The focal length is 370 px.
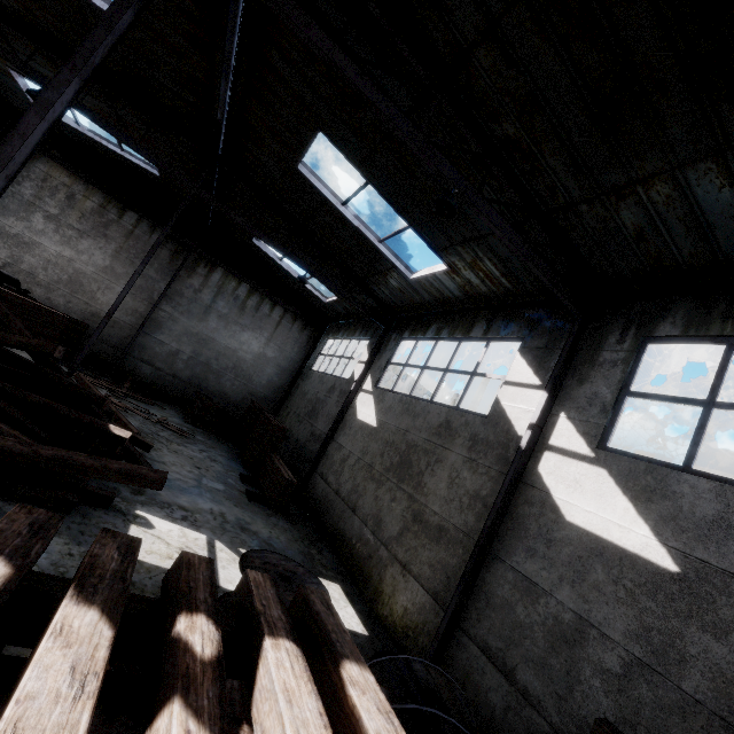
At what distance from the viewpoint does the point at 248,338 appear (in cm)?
1994

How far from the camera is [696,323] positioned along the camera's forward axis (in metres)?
5.60

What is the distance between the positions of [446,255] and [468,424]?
4.21 m

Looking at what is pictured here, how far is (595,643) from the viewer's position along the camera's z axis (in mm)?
4660

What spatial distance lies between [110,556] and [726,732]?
18.7 feet

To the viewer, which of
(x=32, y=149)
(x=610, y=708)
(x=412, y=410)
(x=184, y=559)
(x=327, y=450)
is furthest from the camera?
(x=327, y=450)

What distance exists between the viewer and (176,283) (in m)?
18.3

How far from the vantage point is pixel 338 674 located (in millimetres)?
2180

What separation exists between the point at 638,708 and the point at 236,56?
12.1m

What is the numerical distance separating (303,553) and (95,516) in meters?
4.64

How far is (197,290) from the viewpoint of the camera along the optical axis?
18.7m

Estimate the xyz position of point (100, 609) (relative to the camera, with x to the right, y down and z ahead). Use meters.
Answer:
(-1.25, 1.13, 1.71)

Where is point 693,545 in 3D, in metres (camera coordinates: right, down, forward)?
(3.91, 2.14, 4.40)

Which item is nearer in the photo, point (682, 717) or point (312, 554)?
point (682, 717)

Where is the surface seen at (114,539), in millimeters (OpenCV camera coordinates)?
(-1557, 1063, 2260)

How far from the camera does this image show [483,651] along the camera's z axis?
5688 millimetres

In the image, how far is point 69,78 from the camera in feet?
11.5

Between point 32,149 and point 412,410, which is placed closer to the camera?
point 32,149

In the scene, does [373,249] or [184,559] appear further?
[373,249]

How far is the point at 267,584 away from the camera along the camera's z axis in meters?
2.67

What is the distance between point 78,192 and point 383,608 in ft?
66.9

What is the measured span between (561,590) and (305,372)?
1680cm

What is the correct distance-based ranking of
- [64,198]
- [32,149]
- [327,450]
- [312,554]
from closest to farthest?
[32,149], [312,554], [327,450], [64,198]
